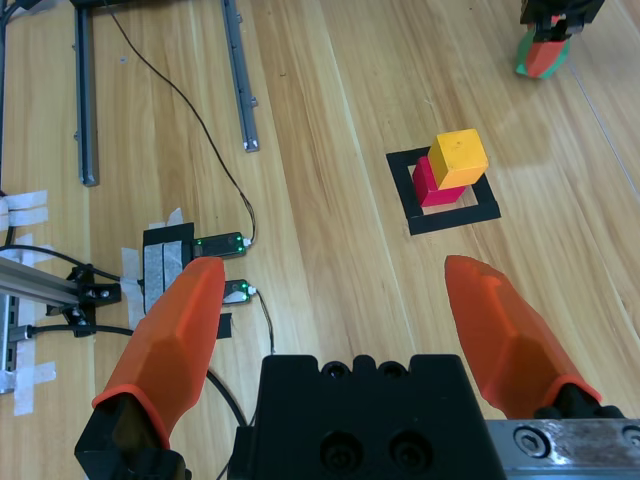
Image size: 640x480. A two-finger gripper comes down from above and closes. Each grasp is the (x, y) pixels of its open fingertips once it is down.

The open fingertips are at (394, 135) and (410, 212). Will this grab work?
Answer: No

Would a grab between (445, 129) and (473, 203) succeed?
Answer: Yes

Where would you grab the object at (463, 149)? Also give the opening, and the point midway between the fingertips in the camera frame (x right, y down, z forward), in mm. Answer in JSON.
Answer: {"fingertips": [[421, 136], [492, 190]], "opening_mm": 88, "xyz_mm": [135, -85, 386]}

